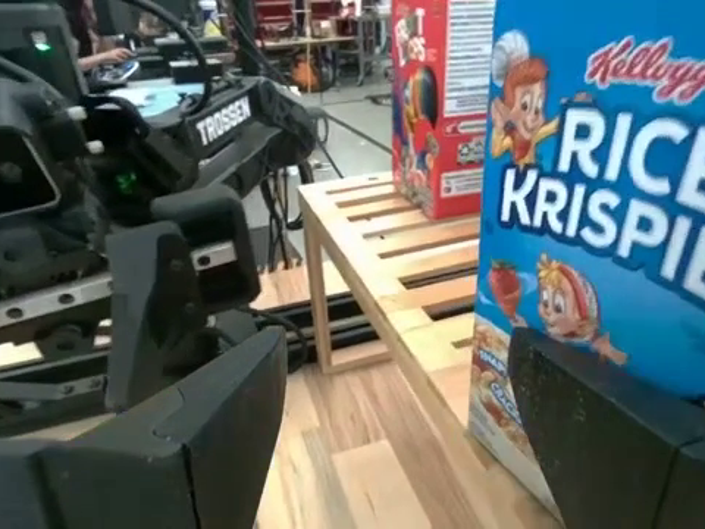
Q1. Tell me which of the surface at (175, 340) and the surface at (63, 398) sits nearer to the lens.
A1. the surface at (175, 340)

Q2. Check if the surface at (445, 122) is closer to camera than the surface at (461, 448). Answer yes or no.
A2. no

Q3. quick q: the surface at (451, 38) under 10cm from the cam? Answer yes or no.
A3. no

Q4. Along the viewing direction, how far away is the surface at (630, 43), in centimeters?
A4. approximately 6.9cm

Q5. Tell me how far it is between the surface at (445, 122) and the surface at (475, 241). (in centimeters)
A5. approximately 6.6cm

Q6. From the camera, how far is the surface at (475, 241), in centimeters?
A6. approximately 26.2cm

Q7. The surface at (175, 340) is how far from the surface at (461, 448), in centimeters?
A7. approximately 13.2cm

